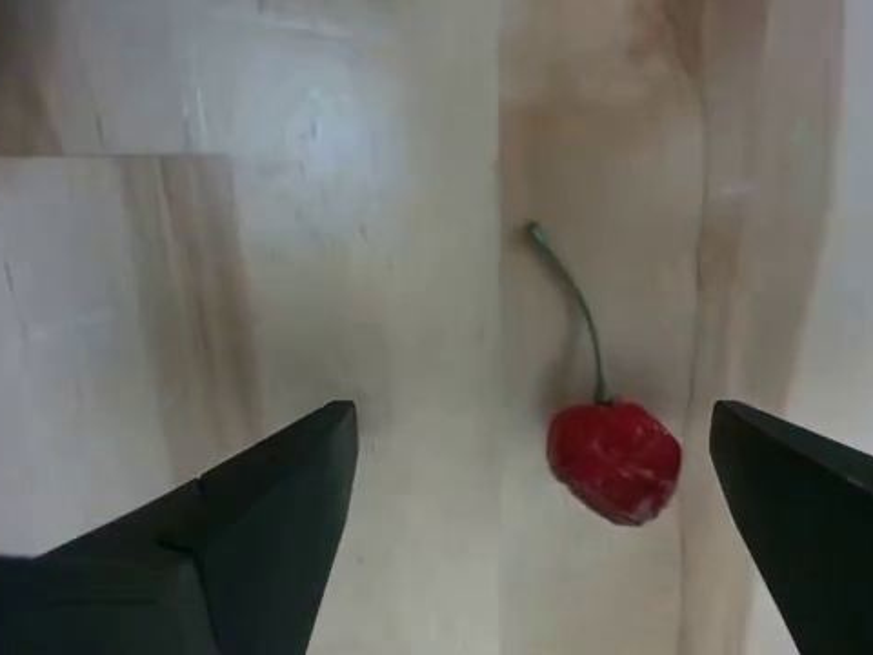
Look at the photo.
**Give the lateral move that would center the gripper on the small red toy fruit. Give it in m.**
right: 0.009 m

